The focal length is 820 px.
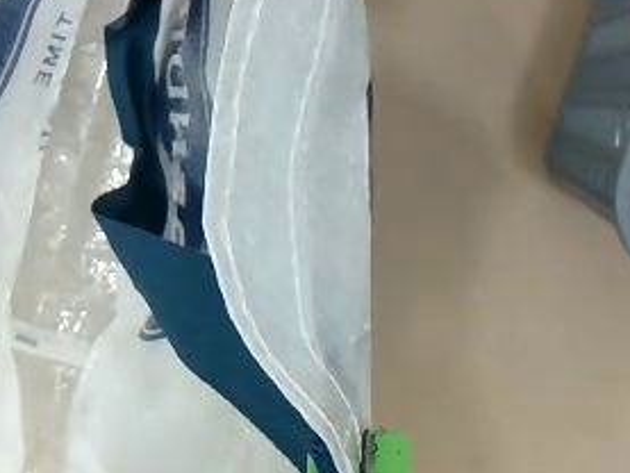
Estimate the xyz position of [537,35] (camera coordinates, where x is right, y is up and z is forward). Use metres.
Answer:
(0.100, 0.091, 0.354)

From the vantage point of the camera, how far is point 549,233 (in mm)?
371

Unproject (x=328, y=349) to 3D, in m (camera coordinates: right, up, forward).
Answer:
(0.002, -0.016, 0.115)

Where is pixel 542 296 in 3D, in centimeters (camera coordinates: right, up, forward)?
(10.7, -2.8, 37.6)

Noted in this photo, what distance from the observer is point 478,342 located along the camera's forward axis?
378 mm

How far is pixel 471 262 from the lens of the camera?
371 millimetres

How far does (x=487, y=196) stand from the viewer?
366 mm

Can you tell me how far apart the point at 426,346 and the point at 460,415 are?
0.129 ft

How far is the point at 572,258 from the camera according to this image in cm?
37.3

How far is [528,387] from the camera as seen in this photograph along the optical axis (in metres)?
0.38

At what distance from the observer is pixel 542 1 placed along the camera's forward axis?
0.35 m

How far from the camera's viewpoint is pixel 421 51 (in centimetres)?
35.4

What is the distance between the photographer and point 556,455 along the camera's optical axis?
39.1 centimetres
